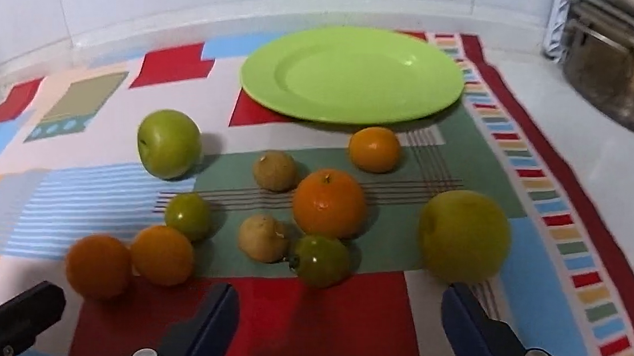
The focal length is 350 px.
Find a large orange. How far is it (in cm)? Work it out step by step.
Pixel: (330, 206)
Opposite edges: (292, 203), (365, 203)
Size in the image = 365 - 292 = 73 px
Real size ~ 4.0 cm
Distance = focal length * real size / size in the image = 350 * 4.0 / 73 = 19.2 cm
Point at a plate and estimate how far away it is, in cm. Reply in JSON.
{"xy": [327, 75], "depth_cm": 34.3}
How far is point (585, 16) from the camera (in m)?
0.304
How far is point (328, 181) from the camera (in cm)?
18.8
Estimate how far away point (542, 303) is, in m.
0.167
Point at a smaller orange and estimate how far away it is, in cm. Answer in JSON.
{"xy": [162, 252], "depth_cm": 16.2}
